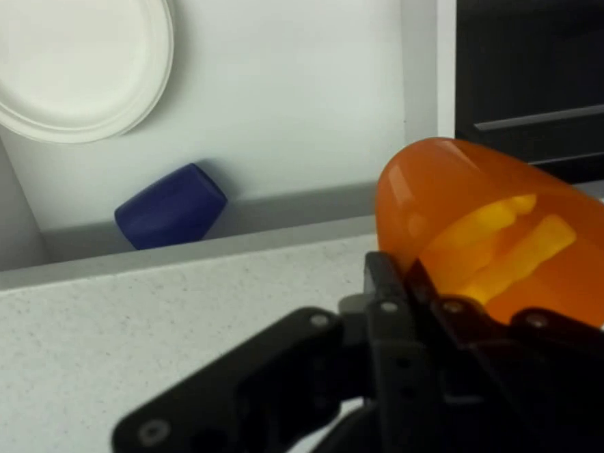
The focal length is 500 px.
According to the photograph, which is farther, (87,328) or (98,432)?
(98,432)

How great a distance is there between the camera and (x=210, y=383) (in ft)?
0.32

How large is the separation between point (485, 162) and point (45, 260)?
454 millimetres

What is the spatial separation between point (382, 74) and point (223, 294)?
0.24 meters

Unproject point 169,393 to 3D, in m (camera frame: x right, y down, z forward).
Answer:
(-0.025, 0.032, 0.096)

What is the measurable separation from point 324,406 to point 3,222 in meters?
0.41

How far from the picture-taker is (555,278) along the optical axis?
0.19 meters

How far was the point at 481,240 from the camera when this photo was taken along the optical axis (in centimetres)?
19.4

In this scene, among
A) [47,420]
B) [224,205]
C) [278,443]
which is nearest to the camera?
[278,443]

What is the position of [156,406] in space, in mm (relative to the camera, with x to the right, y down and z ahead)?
(-27, 33, 92)

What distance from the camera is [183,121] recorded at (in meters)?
0.46

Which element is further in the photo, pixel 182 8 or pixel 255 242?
pixel 182 8

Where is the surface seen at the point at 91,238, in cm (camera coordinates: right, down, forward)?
(-21.3, 1.2, 50.5)

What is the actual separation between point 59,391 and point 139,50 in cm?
27.4

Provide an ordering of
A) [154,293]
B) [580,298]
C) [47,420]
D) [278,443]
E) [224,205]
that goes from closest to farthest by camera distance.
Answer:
[278,443]
[580,298]
[154,293]
[47,420]
[224,205]

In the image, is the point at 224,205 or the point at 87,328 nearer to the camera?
the point at 87,328

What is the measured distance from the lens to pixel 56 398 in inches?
15.07

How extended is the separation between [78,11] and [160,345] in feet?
0.88

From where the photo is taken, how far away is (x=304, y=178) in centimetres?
49.1

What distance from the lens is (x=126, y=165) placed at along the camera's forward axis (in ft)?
1.55

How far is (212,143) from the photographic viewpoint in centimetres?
46.9

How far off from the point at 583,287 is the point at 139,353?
0.30 m

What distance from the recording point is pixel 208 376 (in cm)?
10.1
